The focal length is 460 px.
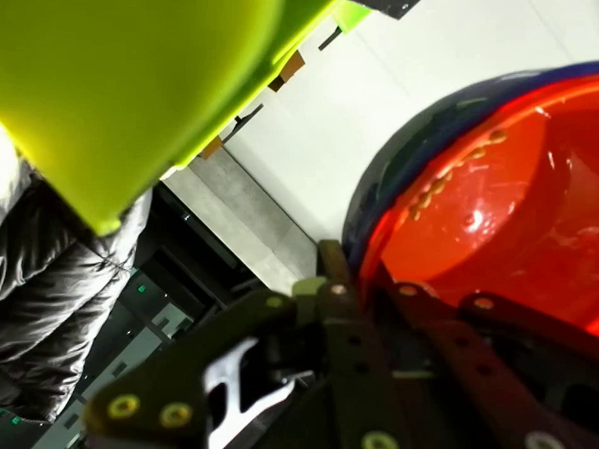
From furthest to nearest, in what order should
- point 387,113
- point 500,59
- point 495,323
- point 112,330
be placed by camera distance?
point 112,330 → point 387,113 → point 500,59 → point 495,323

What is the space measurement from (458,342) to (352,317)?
0.078 feet

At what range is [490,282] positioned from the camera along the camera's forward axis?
21.9 cm

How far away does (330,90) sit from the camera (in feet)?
13.032

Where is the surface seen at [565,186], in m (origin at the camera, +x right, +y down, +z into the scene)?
(0.111, -0.016, 0.200)

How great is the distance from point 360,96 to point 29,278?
3.825 m

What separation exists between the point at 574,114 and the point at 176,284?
4739 mm

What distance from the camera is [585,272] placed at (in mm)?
205

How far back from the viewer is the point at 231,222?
4554 millimetres

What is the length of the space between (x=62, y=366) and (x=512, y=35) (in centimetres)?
373.6

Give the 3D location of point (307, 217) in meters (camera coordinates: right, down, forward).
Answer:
(0.075, -0.076, 4.809)

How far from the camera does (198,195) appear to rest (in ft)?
15.016

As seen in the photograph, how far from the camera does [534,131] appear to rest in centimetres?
18.5

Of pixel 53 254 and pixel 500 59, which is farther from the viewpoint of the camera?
pixel 500 59

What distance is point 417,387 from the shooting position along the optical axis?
0.309 ft

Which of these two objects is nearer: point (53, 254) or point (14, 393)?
point (53, 254)

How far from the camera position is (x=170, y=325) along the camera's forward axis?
456.2 centimetres
